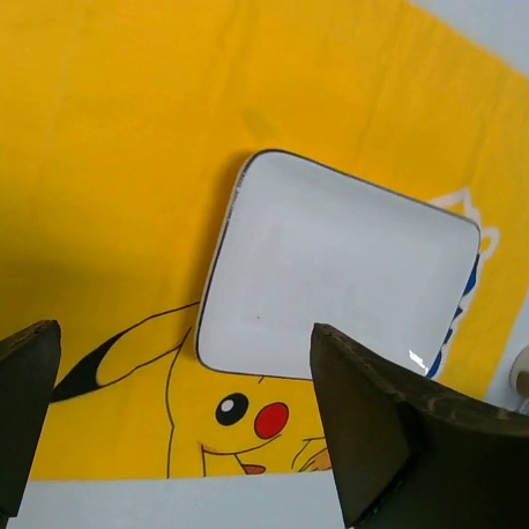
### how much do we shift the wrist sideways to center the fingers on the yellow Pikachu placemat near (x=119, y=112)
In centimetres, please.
left 4.3

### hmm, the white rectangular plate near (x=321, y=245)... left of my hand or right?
right

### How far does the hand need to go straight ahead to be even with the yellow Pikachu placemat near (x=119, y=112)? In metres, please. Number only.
0.163

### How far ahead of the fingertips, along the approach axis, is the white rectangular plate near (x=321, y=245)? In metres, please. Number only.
0.156

